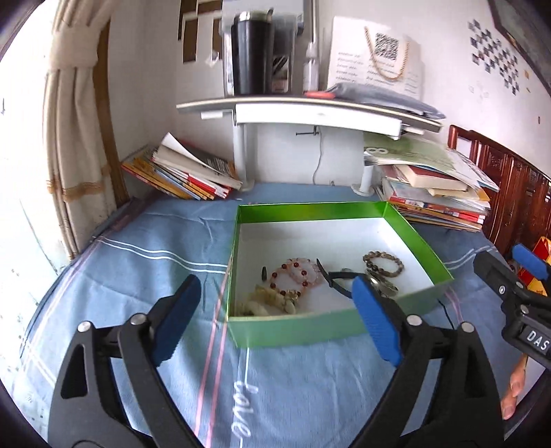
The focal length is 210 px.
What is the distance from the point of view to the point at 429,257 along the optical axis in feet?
0.813

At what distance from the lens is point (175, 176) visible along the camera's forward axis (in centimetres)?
47.3

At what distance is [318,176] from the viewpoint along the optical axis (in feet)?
2.071

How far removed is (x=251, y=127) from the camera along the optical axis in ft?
1.826

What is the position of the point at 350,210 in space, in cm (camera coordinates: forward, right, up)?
(36.5, 13.6, 1.5)

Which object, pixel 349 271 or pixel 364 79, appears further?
pixel 364 79

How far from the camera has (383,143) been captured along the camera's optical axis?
38.6 cm

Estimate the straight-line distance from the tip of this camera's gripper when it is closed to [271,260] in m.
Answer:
0.216

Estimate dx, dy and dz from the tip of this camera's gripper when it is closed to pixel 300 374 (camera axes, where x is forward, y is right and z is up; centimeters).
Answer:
(5.7, 2.8, -13.7)

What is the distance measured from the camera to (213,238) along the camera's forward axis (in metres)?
0.388

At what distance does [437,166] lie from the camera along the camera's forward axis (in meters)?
0.294

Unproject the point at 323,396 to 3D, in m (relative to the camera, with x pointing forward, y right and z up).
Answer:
(0.161, 0.052, -0.188)

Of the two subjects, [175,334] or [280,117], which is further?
[280,117]

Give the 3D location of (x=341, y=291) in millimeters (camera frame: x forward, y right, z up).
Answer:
(279, 95, -103)

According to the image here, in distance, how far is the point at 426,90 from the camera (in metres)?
0.439

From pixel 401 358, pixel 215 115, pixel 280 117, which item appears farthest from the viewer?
pixel 215 115

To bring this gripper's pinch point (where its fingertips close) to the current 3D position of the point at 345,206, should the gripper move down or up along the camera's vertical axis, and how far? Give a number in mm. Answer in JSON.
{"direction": "up", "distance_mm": 57}

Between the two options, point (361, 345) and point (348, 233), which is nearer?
point (361, 345)

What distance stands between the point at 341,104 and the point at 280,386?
363 mm

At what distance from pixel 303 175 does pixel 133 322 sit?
612mm

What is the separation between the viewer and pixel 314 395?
16.4 cm

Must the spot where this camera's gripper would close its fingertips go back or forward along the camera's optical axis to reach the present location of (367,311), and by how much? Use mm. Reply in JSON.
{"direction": "back", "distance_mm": 43}

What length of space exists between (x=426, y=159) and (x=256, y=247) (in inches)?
14.30

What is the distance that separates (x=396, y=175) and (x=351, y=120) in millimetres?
215

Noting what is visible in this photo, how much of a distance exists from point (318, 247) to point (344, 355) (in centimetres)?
20.1

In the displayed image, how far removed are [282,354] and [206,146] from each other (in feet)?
1.872

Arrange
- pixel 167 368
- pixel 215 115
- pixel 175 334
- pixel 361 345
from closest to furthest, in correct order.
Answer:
pixel 175 334
pixel 167 368
pixel 361 345
pixel 215 115
